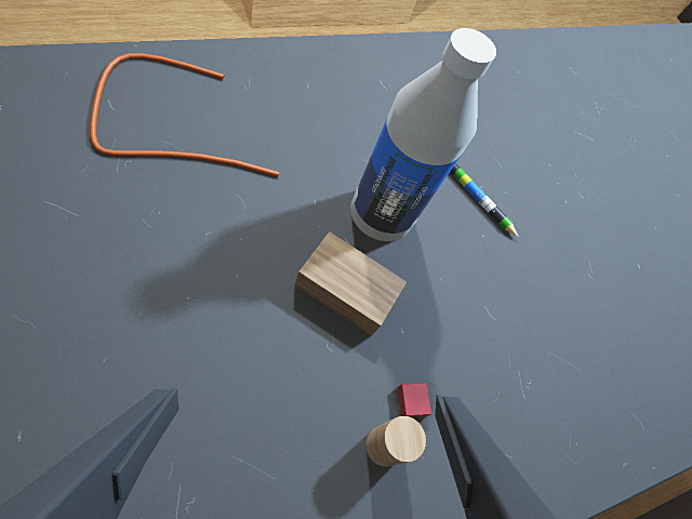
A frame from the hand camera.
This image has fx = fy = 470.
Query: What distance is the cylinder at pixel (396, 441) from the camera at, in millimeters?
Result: The cylinder at pixel (396, 441) sits about 317 mm away.
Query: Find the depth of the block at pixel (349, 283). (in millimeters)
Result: It's 386 mm away.
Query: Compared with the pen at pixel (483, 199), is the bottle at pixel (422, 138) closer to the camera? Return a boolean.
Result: true
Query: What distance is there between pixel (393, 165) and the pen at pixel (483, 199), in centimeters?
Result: Looks like 16.4 cm.
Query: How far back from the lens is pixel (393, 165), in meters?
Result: Maybe 0.360 m.
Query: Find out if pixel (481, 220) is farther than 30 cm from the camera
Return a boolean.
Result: true
